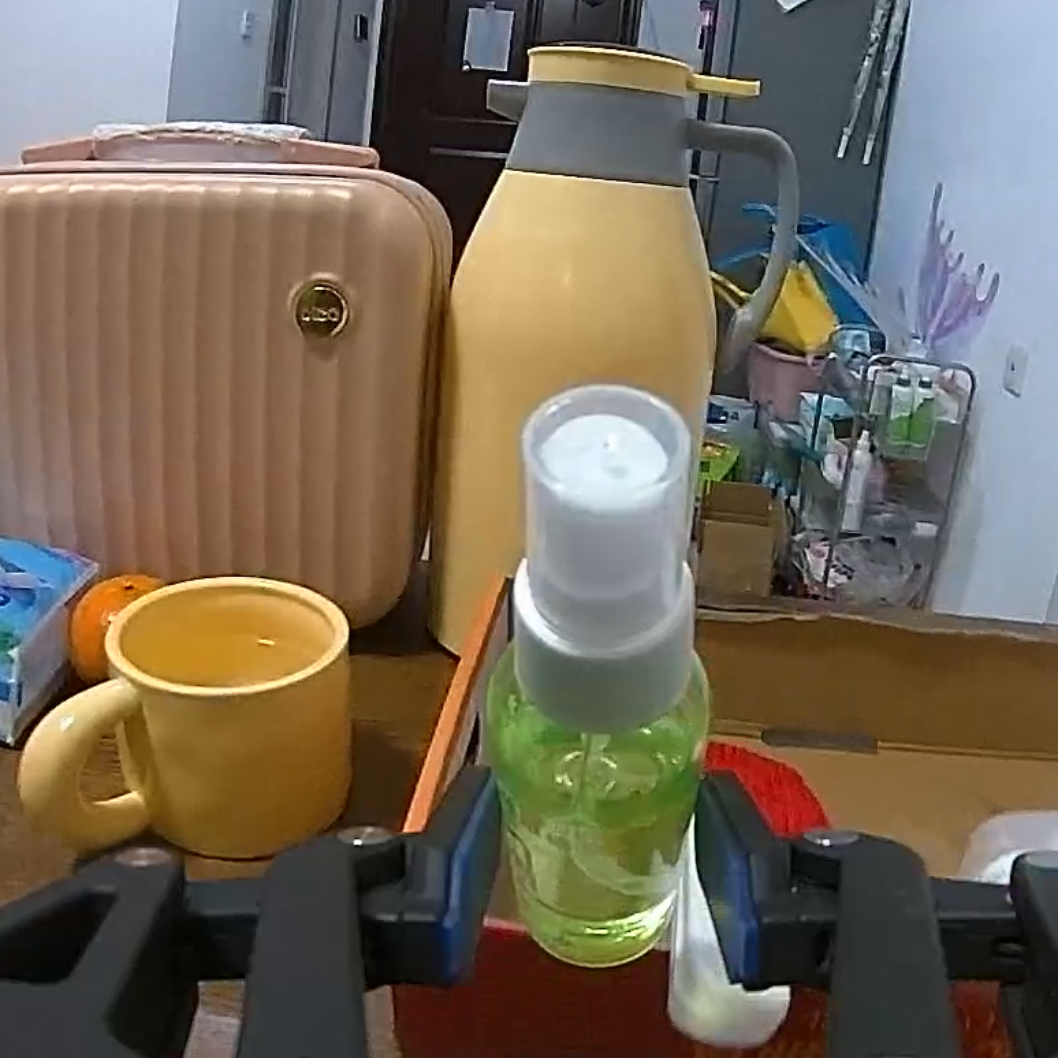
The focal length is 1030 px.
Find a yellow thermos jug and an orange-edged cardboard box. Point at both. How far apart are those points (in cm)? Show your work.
Yellow thermos jug: at (578, 280), depth ≈ 45.9 cm
Orange-edged cardboard box: at (920, 730), depth ≈ 48.0 cm
Gap in the image plane ≈ 27.0 cm
Depth gap = 48.0 − 45.9 = 2.1 cm
Straight-line distance = √(gap in the image plane² + depth gap²) = √(27.0² + 2.1²) = 27.1 cm
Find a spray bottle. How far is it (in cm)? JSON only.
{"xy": [602, 700], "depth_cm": 11.0}
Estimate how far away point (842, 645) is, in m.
0.47
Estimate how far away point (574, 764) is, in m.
0.12
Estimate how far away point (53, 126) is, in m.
2.32
